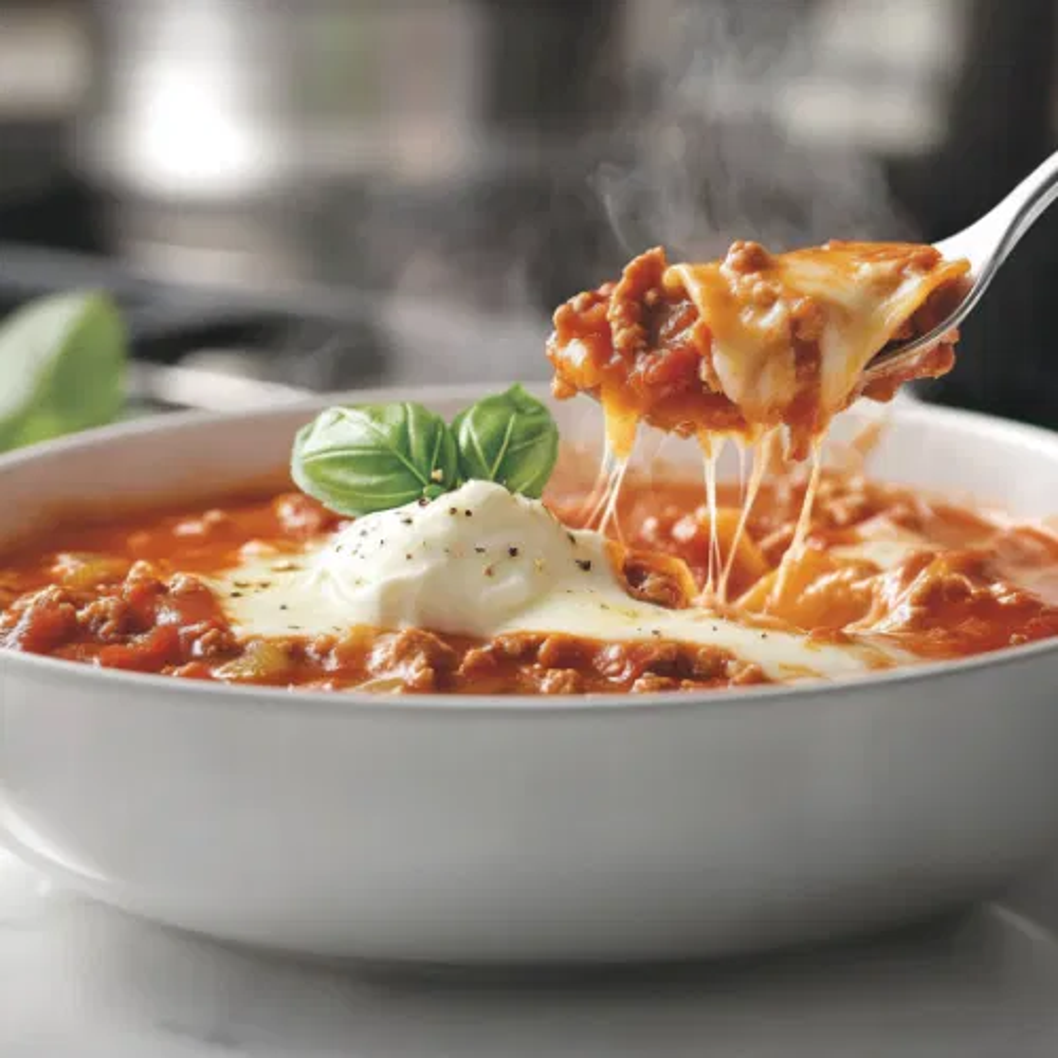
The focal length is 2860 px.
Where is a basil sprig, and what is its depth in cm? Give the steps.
Pixel: (424, 451)
Opposite edges: (290, 466), (557, 436)
Size in pixels = sqrt((557 - 290)**2 + (466 - 436)**2) = 269 px
Real size ~ 4.2 cm
Distance = focal length * real size / size in pixels = 2860 * 4.2 / 269 = 44.7 cm
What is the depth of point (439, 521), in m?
0.425
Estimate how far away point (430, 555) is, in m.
0.415
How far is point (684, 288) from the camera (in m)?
0.422
